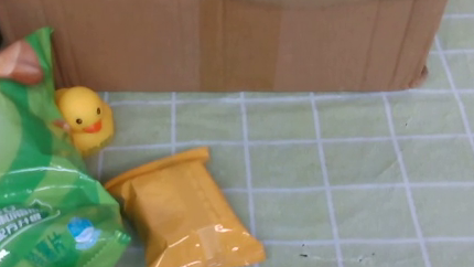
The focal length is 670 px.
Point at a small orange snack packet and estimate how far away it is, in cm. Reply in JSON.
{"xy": [194, 237], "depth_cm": 36.9}
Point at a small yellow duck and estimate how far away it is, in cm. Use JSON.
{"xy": [86, 114], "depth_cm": 41.4}
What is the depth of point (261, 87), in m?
0.46
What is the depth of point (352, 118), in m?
0.45
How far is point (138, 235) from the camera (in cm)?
40.0
